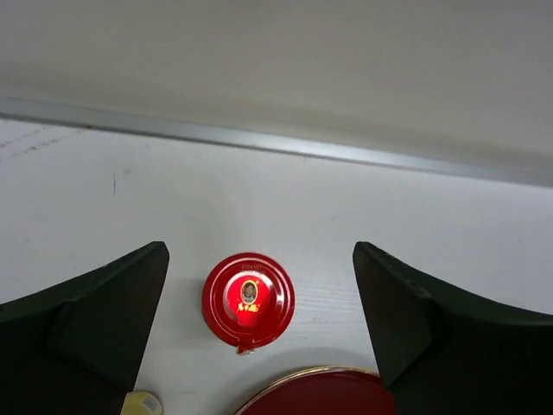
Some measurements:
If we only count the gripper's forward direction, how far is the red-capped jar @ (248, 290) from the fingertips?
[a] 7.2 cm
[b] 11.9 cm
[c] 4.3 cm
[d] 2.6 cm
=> d
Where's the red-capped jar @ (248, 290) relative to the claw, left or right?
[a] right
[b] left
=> b
